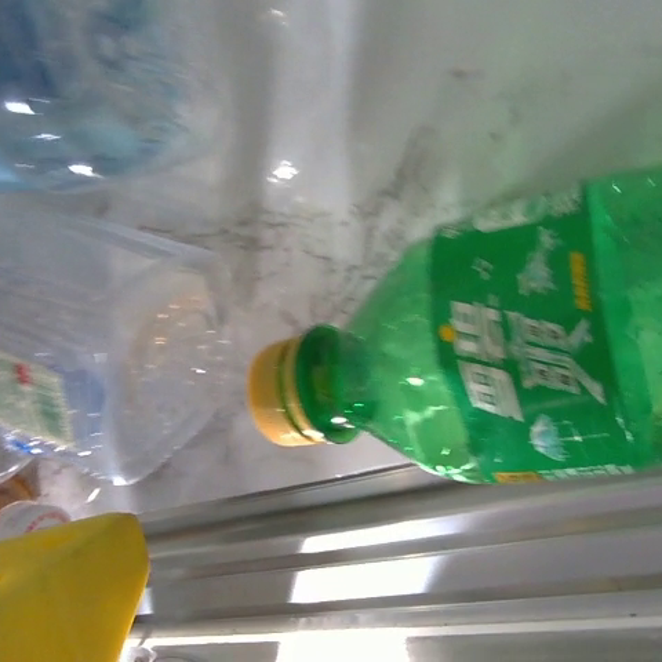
[request] Turning the picture a quarter turn clockwise, is the green bottle seen at column 628, row 323 then below or above the yellow cap seen at column 273, row 399?
[reply] below
[request] After rotating the image a quarter turn to the right, would the yellow cap seen at column 273, row 399 sit above or below the green bottle seen at column 628, row 323?
[reply] above
